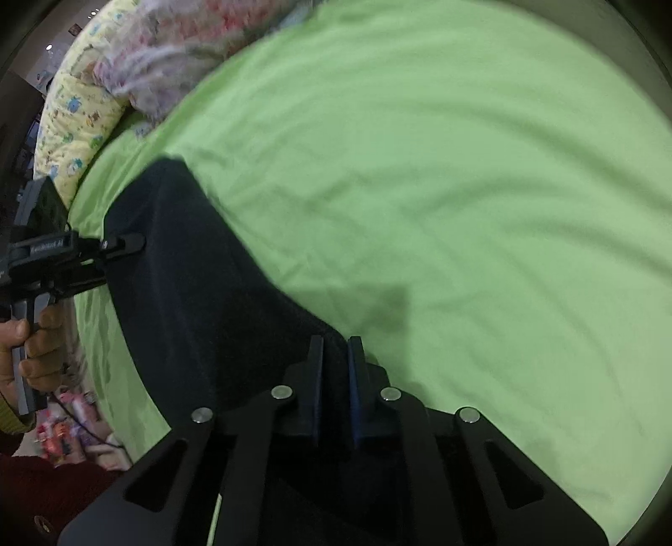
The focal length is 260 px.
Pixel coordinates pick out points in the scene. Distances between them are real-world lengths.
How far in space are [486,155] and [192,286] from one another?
204 millimetres

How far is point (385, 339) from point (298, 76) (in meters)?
0.230

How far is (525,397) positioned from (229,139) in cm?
28.5

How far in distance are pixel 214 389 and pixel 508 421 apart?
0.552ft

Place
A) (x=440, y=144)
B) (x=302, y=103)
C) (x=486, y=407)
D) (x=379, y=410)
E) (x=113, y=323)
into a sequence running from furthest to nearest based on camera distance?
(x=113, y=323), (x=302, y=103), (x=440, y=144), (x=486, y=407), (x=379, y=410)

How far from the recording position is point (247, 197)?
0.174 meters

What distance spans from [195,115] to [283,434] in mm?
316

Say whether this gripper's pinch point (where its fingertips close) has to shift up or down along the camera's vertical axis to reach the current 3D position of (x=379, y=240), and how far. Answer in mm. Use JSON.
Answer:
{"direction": "up", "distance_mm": 56}

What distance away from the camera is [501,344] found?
0.104 m

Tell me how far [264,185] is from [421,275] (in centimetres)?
12.1

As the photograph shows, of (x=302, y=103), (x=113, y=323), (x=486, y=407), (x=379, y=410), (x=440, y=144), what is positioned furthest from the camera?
(x=113, y=323)

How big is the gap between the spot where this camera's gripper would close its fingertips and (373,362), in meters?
0.022

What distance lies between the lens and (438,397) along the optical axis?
0.369ft

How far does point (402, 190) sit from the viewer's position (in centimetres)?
13.4

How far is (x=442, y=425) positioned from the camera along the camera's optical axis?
68 millimetres

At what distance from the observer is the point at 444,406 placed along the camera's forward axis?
111 millimetres

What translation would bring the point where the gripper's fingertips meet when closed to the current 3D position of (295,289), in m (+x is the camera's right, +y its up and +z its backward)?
(-0.022, 0.029, -0.019)

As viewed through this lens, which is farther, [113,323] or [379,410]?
[113,323]

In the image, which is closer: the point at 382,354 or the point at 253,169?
the point at 382,354

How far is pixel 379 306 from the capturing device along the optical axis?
13.0 cm

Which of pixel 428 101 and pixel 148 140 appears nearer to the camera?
pixel 428 101

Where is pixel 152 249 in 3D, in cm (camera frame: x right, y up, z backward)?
(-15.5, 2.3, -18.2)

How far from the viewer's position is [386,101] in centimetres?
14.7

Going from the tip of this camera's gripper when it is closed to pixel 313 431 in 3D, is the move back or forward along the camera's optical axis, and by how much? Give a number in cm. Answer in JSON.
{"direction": "back", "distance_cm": 6.3}

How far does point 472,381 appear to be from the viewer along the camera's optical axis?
0.106 meters

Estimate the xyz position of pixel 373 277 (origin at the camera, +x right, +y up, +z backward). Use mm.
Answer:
(21, -1, -133)

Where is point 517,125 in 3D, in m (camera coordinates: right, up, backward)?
(0.117, 0.095, -0.110)
